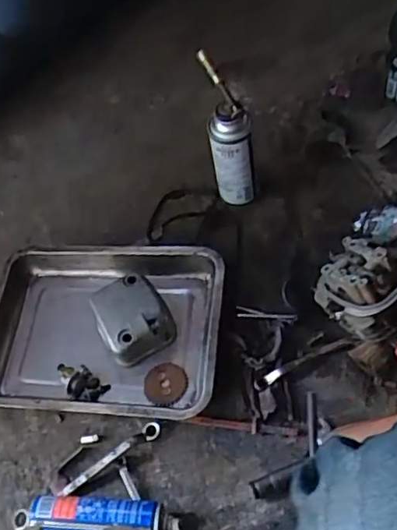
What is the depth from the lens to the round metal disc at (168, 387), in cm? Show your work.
Edges: (143, 384), (188, 384)
Actual size parallel to the image plane ≈ 6.2 cm
Size in pixels = 188 − 143 = 45 px
Focal length ≈ 580 px
Depth = focal length × actual size ÷ size in pixels = 580 × 6.2 ÷ 45 = 79.9 cm
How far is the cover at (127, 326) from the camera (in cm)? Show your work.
Edges: (110, 283), (151, 355)
Actual size parallel to the image plane ≈ 12.2 cm
Size in pixels = √((151 − 110)² + (355 − 283)²) = 83 px
Depth = focal length × actual size ÷ size in pixels = 580 × 12.2 ÷ 83 = 85.3 cm
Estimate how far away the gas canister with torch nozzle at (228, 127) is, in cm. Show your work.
Edges: (203, 49), (225, 203)
Actual size parallel to the image plane ≈ 23.1 cm
Size in pixels = √((225 − 203)² + (203 − 49)²) = 156 px
Depth = focal length × actual size ÷ size in pixels = 580 × 23.1 ÷ 156 = 85.9 cm
